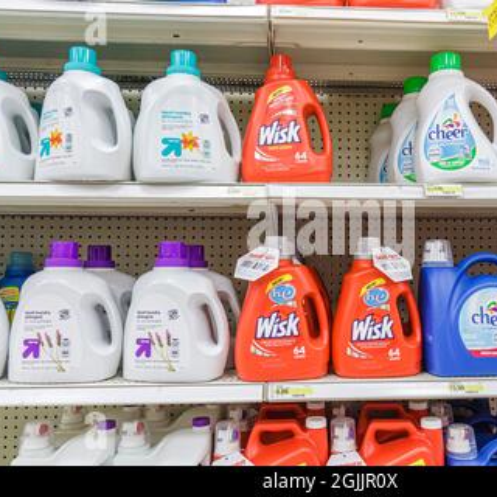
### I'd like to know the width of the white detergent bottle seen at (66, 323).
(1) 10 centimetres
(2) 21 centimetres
(2)

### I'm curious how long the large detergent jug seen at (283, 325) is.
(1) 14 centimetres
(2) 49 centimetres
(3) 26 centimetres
(3)

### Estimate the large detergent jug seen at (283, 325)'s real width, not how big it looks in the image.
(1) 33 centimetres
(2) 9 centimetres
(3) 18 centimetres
(3)

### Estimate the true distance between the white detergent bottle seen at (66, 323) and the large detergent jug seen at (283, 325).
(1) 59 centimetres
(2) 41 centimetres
(2)

